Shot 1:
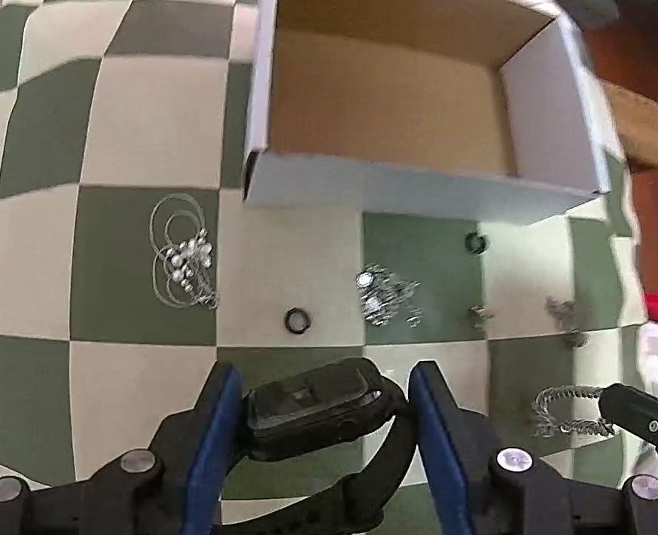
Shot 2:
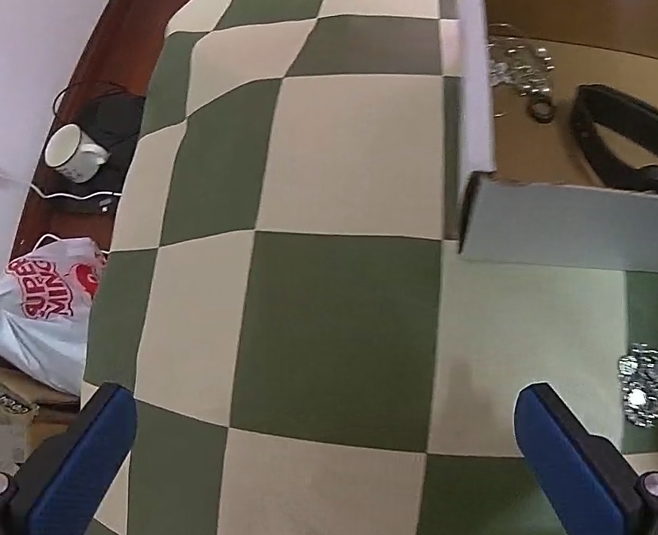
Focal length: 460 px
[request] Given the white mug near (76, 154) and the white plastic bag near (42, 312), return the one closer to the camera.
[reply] the white plastic bag
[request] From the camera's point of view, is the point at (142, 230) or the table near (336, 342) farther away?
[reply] the point at (142, 230)
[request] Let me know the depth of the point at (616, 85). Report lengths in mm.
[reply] 177 mm
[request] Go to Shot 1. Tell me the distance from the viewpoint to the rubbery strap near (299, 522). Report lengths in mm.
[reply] 107 mm
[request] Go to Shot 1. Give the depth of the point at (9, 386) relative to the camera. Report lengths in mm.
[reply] 206 mm
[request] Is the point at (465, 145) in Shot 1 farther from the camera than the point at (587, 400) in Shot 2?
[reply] yes
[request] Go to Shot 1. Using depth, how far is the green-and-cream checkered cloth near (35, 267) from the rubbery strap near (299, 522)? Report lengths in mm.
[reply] 194 mm
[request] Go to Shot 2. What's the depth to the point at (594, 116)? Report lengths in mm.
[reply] 171 mm
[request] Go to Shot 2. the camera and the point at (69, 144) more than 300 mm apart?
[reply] yes
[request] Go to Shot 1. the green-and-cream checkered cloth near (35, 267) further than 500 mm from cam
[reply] no
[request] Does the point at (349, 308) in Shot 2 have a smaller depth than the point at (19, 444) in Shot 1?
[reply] yes
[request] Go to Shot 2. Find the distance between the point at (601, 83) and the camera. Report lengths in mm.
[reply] 178 mm
